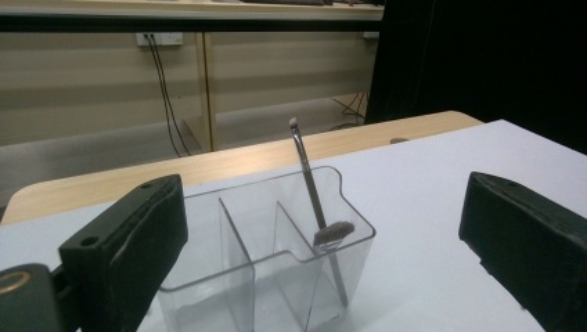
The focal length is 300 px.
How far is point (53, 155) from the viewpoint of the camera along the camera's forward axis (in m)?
1.374

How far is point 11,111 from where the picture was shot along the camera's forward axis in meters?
1.059

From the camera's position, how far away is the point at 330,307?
0.215m

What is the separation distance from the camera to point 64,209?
1.085 ft

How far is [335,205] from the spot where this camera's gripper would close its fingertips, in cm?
11.0

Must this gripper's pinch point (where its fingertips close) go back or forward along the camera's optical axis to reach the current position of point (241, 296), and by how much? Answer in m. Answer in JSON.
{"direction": "forward", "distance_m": 0.042}

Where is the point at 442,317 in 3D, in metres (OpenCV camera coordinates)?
(0.118, 0.121, 0.238)

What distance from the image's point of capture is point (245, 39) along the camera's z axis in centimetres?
137.6

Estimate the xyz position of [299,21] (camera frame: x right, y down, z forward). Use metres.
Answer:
(0.020, -0.510, 1.055)

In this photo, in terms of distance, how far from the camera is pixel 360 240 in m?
0.183

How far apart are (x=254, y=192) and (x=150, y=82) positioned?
1.242 m

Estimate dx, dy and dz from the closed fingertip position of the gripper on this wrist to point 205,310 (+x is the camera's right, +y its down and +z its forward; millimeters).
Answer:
(-54, 65, 36)

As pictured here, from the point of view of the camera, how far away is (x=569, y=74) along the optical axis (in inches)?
34.96

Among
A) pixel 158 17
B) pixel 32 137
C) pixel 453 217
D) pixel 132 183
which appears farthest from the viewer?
pixel 32 137

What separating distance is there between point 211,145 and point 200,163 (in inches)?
46.01

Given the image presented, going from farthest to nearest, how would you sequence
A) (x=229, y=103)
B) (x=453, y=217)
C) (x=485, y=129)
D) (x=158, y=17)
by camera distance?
(x=229, y=103), (x=158, y=17), (x=485, y=129), (x=453, y=217)

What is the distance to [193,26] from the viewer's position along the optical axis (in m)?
0.890

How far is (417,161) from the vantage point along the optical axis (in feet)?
1.442

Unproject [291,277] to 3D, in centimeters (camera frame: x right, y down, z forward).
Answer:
(-0.1, 6.2, 16.7)

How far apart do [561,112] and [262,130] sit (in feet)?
4.364

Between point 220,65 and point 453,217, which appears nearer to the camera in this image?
point 453,217

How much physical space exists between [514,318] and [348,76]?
170.9 centimetres

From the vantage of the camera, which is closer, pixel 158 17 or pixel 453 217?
pixel 453 217

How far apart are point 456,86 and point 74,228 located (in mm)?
1386

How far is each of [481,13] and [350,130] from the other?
37.45 inches

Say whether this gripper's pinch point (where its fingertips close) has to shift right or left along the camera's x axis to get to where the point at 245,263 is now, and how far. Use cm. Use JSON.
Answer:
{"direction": "left", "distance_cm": 3.3}

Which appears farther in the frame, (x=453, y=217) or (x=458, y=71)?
(x=458, y=71)
